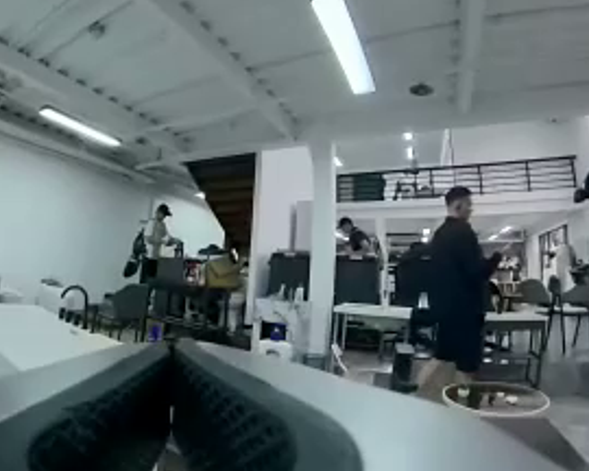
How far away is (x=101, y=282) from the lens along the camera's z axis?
206.25 inches

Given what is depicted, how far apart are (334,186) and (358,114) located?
93.9cm

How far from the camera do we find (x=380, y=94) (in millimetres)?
3656

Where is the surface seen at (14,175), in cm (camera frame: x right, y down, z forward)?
(-403.4, -77.6, 359.4)

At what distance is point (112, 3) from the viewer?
1893 millimetres

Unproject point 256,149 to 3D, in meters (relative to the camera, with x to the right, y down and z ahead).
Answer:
(-0.497, -1.200, 4.566)

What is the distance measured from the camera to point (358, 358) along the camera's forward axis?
379.8cm

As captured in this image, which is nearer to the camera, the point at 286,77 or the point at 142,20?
the point at 142,20

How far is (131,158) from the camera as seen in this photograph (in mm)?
4989

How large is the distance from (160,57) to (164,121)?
1.518 m

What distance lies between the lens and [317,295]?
397.6 cm

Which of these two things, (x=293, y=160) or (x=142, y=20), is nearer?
(x=142, y=20)

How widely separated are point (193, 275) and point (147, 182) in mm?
2244

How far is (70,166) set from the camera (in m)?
4.487

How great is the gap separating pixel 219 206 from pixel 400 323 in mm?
3673

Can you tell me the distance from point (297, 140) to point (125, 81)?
2305 millimetres

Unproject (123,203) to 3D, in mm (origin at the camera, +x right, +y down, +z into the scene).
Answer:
(-3121, -528, 5527)

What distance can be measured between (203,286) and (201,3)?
338.7 centimetres

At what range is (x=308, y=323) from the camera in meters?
3.871

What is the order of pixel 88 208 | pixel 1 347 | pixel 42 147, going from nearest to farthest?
pixel 1 347 < pixel 42 147 < pixel 88 208

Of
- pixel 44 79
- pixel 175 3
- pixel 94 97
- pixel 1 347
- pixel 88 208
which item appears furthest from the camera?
pixel 88 208

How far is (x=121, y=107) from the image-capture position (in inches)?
140.72

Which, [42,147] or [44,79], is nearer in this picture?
[44,79]
